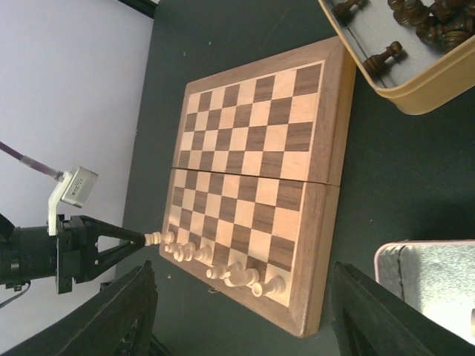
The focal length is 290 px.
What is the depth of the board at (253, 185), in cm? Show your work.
Real span ≈ 28.4 cm
Opposite edges: (237, 300), (273, 56)
Span in pixels = √((273 − 237)² + (300 − 56)²) = 247 px
Distance from the camera = focal length × real span ÷ span in pixels = 290 × 28.4 ÷ 247 = 33.3 cm
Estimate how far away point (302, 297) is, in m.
0.265
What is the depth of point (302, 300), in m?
0.264
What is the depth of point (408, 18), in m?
0.220
